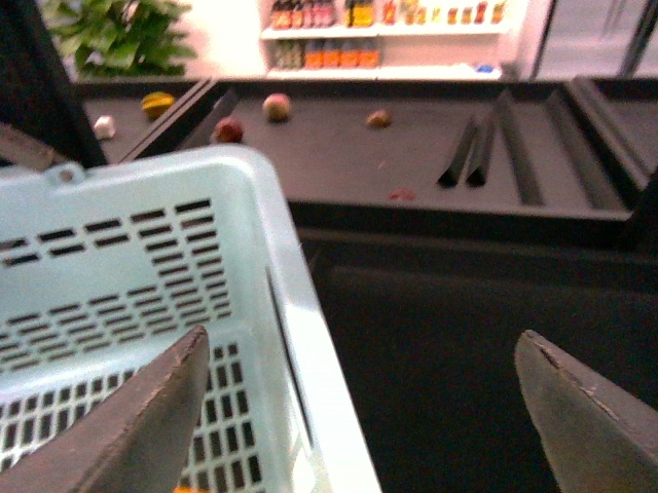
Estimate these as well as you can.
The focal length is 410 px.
Query: What side-to-side motion aligns the claw with the basket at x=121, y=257 (centimeters)?
Result: left by 16.4
Query: In the direction the fingers point, how far is the basket ahead of the jaws (centimeters)? Number only.
Result: 18.5
